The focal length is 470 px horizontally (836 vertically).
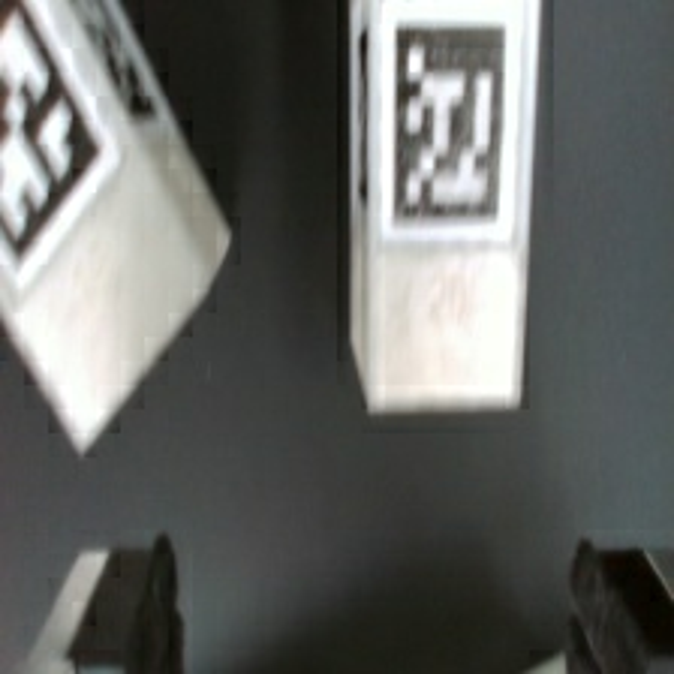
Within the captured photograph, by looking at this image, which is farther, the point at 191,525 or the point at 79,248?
the point at 191,525

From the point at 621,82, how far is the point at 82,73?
0.12 metres

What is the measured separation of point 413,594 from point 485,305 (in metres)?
0.06

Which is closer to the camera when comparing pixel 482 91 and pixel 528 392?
pixel 482 91

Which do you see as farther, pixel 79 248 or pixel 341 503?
pixel 341 503

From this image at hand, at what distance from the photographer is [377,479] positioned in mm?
126

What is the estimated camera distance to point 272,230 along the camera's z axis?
114mm

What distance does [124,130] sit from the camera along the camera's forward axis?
8.0cm

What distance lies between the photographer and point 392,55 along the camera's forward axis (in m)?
0.08

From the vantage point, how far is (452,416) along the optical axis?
0.413ft

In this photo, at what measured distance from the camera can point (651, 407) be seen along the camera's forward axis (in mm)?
132

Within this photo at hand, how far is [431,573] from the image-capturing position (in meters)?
0.13

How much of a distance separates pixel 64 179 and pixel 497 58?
0.244 feet

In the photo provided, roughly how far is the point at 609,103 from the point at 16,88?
126 mm

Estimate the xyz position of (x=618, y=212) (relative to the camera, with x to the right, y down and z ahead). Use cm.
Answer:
(7.1, -1.7, 12.3)

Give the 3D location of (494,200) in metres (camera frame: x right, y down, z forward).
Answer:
(0.028, -0.014, 0.087)

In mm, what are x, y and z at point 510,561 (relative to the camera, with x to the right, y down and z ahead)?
(47, 36, 134)

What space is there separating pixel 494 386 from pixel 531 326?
0.04 meters

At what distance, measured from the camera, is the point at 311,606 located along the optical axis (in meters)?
0.13

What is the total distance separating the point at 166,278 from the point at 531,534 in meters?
0.10

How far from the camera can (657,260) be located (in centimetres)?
12.6
